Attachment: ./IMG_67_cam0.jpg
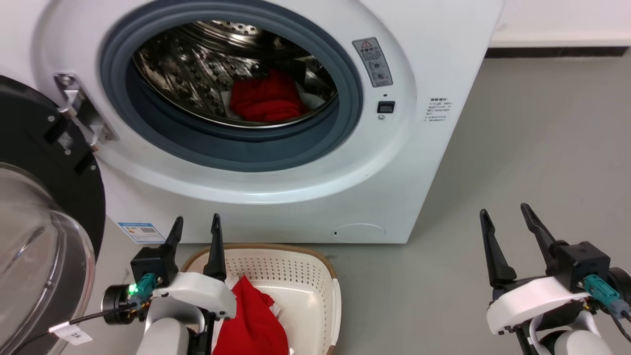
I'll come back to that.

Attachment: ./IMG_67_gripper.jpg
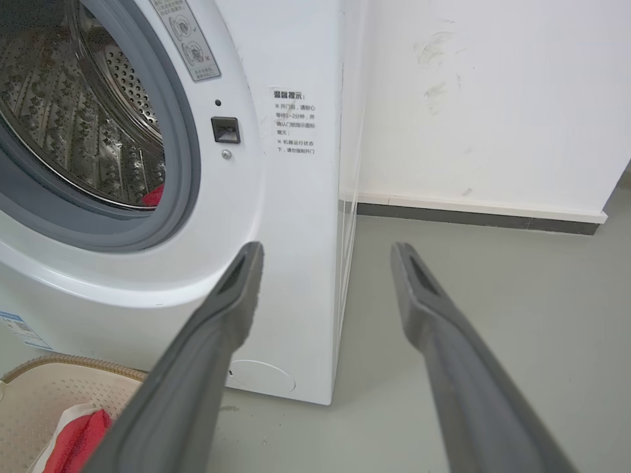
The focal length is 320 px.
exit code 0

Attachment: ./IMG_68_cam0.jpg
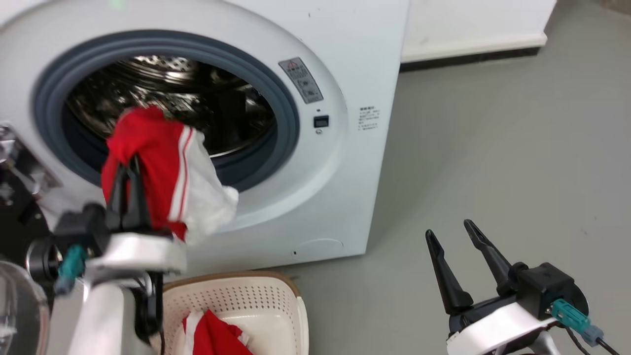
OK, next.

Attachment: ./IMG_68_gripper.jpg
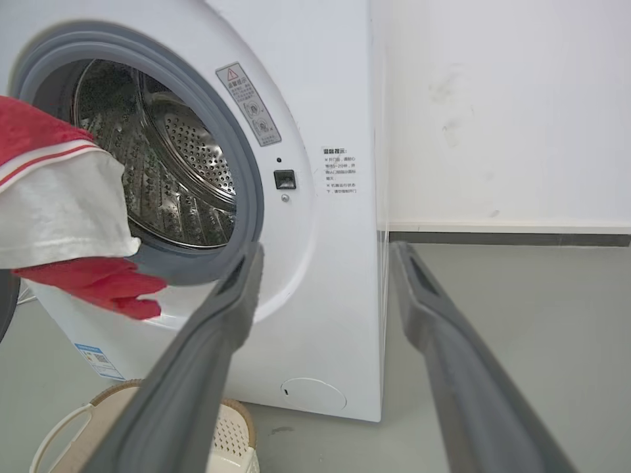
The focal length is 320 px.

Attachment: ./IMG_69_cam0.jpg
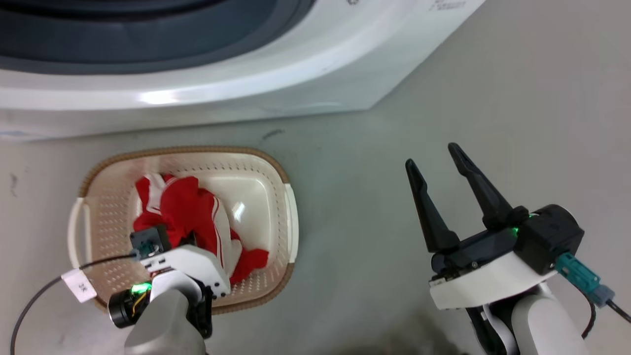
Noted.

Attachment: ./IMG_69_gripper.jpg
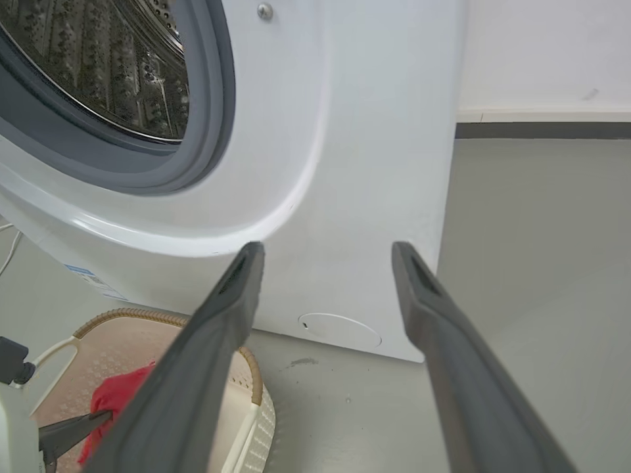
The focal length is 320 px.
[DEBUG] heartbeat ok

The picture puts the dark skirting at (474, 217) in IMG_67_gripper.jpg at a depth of 92 cm.
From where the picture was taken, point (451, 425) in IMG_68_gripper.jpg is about 7 cm away.
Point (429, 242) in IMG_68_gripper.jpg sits 102 cm from the camera.
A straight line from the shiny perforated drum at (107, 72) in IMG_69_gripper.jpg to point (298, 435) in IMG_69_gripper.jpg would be 63 cm long.
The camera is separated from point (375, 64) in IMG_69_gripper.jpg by 16 cm.
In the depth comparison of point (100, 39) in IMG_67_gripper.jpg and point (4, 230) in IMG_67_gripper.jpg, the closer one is point (4, 230) in IMG_67_gripper.jpg.
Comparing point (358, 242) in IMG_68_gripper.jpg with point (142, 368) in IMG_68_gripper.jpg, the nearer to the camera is point (358, 242) in IMG_68_gripper.jpg.
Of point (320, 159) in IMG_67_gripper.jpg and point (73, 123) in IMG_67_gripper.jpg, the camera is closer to point (320, 159) in IMG_67_gripper.jpg.
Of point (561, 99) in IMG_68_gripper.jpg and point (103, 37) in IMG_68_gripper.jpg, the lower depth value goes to point (103, 37) in IMG_68_gripper.jpg.
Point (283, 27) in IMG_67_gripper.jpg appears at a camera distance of 20 cm.
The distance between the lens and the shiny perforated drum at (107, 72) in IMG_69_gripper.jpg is 52 cm.
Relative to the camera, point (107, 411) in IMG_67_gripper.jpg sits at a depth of 53 cm.
